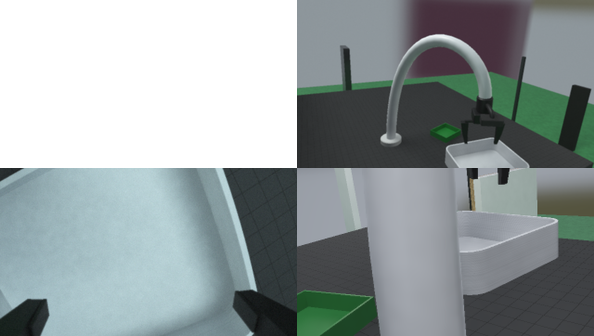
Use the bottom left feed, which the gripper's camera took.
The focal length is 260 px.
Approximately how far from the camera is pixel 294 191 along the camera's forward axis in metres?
0.245

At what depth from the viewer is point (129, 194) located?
23.1cm

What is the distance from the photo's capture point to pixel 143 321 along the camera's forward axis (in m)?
0.278

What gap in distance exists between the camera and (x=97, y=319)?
27.3 cm

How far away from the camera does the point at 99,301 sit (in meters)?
0.265

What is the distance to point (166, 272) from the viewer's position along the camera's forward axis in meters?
0.260

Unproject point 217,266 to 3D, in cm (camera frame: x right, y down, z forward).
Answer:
(7.1, 1.6, 26.2)

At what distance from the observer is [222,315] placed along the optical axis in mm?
274

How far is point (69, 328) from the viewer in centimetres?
27.5

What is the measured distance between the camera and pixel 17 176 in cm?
16.5
